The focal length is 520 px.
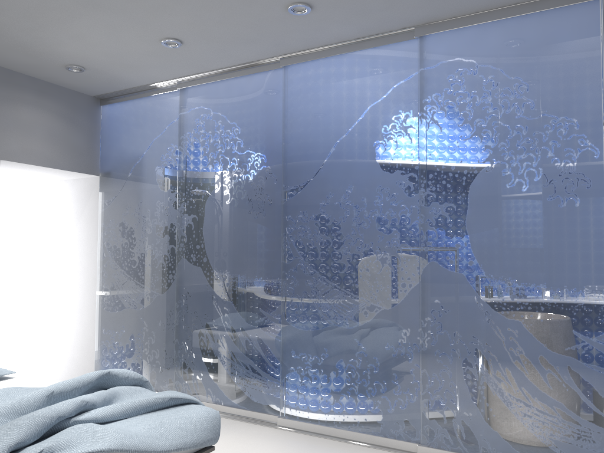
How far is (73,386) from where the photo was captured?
8.98ft

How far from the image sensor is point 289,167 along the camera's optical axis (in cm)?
387

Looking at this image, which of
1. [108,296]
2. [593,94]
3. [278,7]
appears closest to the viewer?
[593,94]

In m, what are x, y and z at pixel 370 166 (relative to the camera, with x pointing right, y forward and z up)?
(0.46, 3.55, 0.41)

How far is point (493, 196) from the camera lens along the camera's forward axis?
3.12 meters

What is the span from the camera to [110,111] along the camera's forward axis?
4.97 metres

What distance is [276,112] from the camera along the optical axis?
3.98m

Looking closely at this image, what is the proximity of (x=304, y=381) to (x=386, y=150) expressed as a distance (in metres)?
1.72

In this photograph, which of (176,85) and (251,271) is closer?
(251,271)

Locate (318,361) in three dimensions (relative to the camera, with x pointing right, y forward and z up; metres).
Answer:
(0.11, 3.68, -0.95)

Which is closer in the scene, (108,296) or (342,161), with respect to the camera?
(342,161)

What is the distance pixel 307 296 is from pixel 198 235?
3.74ft

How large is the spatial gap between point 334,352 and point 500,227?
4.55ft

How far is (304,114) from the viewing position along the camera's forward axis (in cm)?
384

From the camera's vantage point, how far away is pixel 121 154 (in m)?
4.86

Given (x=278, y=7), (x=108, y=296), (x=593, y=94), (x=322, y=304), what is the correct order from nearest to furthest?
(x=593, y=94), (x=278, y=7), (x=322, y=304), (x=108, y=296)

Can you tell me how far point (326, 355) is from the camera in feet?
12.0

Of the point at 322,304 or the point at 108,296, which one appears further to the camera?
the point at 108,296

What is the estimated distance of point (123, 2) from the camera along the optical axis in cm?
311

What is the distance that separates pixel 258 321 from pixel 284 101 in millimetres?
1673

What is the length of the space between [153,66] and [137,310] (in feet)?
6.90

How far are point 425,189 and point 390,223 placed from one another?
1.08ft

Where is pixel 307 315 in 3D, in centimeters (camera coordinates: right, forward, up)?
(4, 374, -64)
